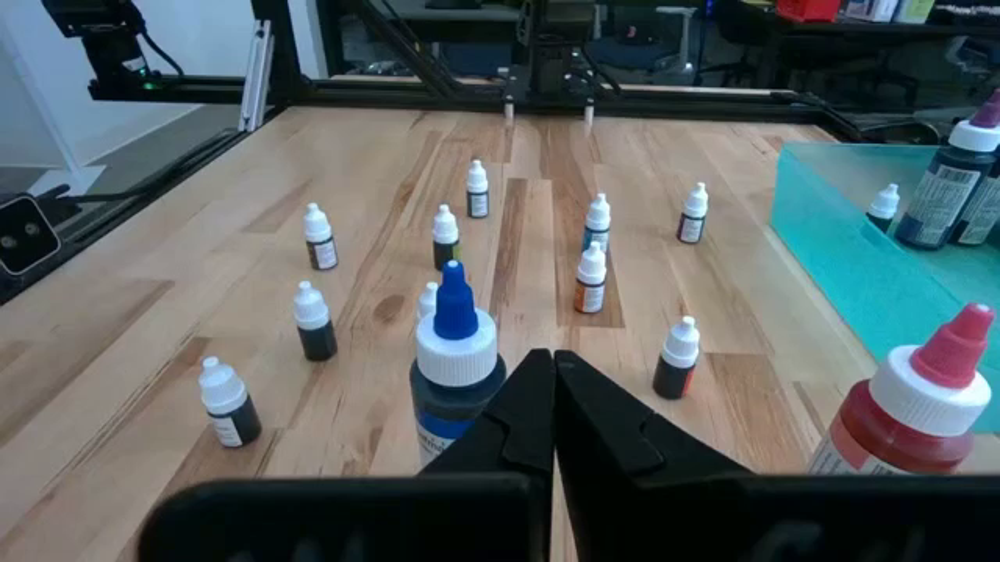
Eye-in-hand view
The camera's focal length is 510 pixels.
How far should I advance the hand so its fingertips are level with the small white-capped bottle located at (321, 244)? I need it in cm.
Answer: Looks like 25.1 cm.
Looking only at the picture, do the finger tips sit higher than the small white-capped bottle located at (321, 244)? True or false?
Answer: False.
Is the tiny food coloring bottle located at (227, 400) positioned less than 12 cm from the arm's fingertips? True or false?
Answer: false
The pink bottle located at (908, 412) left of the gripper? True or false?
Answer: false
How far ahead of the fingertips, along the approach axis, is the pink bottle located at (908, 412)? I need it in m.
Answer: That'd be 0.035 m.
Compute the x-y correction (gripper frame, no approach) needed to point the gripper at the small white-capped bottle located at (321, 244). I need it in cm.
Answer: Move the gripper 14.4 cm to the left and 4.5 cm down.
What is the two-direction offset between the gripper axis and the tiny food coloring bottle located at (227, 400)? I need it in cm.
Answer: To line the gripper up with the tiny food coloring bottle located at (227, 400) in its own frame, it should move 14.0 cm to the left and 7.6 cm down.
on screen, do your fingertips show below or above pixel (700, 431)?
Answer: In the camera image, the fingertips are above pixel (700, 431).
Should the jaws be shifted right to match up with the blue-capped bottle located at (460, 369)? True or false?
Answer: false
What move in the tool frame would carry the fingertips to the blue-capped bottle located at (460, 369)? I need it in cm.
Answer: The hand-frame displacement from the fingertips to the blue-capped bottle located at (460, 369) is 2.7 cm to the left, 2.9 cm down and 5.0 cm forward.
